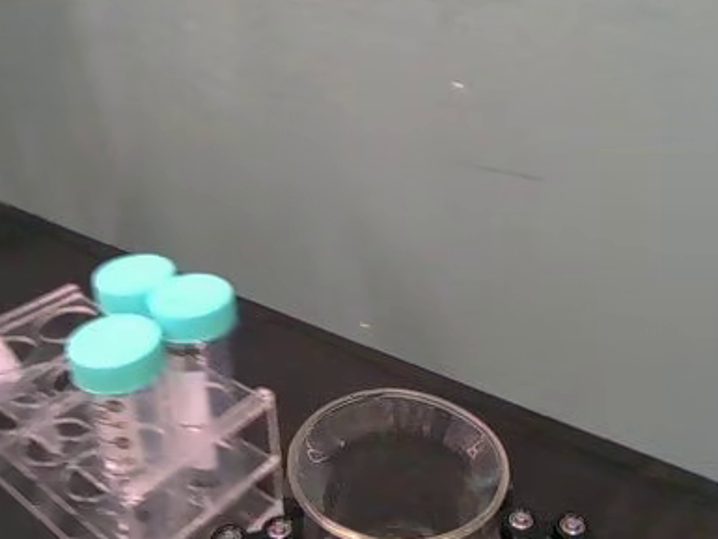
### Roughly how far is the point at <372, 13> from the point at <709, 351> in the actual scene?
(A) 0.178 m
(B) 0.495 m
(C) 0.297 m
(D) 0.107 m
(B) 0.495 m

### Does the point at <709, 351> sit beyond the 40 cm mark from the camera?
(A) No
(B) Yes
(B) Yes

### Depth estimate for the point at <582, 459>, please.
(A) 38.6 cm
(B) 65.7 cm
(A) 38.6 cm

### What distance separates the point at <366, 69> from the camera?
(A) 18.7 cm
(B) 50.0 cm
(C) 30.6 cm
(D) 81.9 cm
(D) 81.9 cm

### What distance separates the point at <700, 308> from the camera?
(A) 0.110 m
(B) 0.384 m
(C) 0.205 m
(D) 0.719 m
(D) 0.719 m

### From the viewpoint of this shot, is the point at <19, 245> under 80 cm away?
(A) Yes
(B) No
(A) Yes

